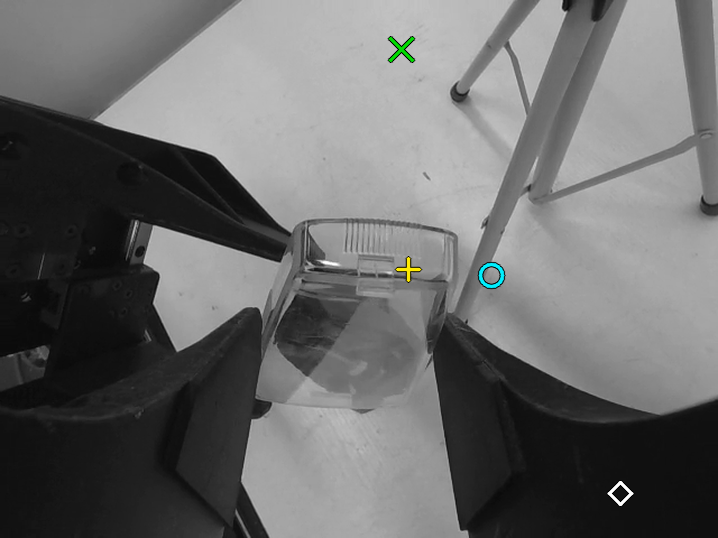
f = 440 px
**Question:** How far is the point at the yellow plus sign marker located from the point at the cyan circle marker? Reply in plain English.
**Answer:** About 14.1 inches, straight-line.

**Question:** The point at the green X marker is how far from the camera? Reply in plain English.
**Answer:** I'd estimate 21.0 inches.

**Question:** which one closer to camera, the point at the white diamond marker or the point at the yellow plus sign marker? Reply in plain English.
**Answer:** That's the point at the white diamond marker.

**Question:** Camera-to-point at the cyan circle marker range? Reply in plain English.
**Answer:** 17.2 inches.

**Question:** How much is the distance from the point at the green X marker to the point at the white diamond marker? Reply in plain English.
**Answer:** Around 22.2 inches, point to point.

